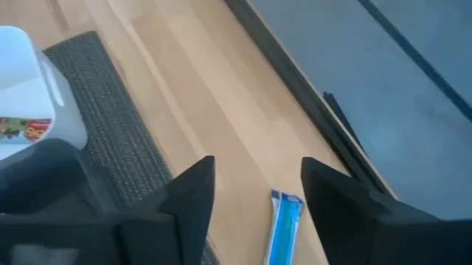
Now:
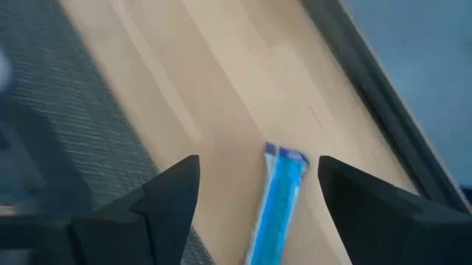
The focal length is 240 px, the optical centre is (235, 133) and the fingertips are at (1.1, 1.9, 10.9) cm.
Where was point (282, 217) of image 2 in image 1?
[286, 247]
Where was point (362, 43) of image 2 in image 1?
[330, 115]
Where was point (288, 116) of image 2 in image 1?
[286, 170]
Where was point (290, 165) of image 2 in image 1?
[291, 206]
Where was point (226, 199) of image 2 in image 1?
[243, 235]
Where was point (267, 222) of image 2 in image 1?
[275, 252]
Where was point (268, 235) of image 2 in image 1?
[277, 261]
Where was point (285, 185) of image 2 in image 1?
[288, 222]
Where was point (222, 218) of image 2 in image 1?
[240, 250]
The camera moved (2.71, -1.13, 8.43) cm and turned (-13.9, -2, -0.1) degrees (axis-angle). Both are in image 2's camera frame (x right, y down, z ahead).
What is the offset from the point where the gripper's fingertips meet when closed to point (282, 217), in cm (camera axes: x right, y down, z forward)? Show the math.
Match in image 1: (286, 247)
Lens distortion: small
Without the rotation = (286, 247) rotated by (13.9, 2, 0.1) degrees = (290, 183)
Shift in y = 183 − 217 = -34 px
Pixels from centre = 183 − 133 = 50 px
Depth = (focal length × move down − pixels from centre × move ahead) / shift = (240 × (-1.13) − 50 × 8.43) / (-34) = (-271.2 − 421.5) / (-34) = -692.7 / (-34) = 20.4 cm
Right of the camera = (x − centre x) × depth / focal length = (282 − 235) × 20.4 / 240 = 4.0 cm
Down from the camera = (y − centre y) × depth / focal length = (217 − 133) × 20.4 / 240 = 7.1 cm
From the fingertips = (right, down, depth) − fingertips = (4.0, 7.1, 20.4) − (1.1, 1.9, 10.9) = (2.9, 5.2, 9.5) cm
Would closing now pinch that exact spot? no
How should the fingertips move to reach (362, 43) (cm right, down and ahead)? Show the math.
Match in image 1: (330, 115)
Lens distortion: small, but the shift is too small to rely on once the turn is undone
Depth by eye ≈ 21.6 cm
Right of the camera = (x − centre x) × depth / focal length = (362 − 235) × 21.6 / 240 = 11.4 cm
Down from the camera = (y − centre y) × depth / focal length = (43 − 133) × 21.6 / 240 = -8.1 cm
From the fingertips = (right, down, depth) − fingertips = (11.4, -8.1, 21.6) − (1.1, 1.9, 10.9) = (10.3, -10.0, 10.7) cm
Would closing now pinch that exact spot? no
